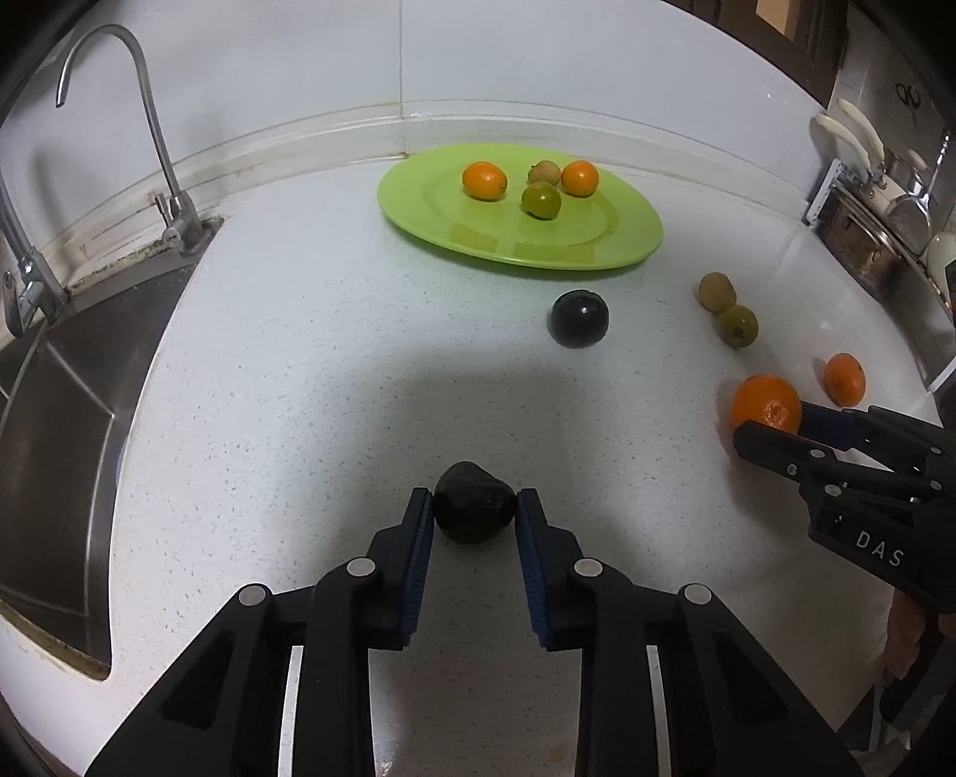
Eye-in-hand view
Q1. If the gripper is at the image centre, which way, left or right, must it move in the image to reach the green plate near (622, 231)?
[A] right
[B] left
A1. [A] right

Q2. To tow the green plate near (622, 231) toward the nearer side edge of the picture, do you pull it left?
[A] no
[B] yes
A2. [A] no

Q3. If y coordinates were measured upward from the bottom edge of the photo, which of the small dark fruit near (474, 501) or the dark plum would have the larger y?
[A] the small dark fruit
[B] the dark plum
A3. [B] the dark plum

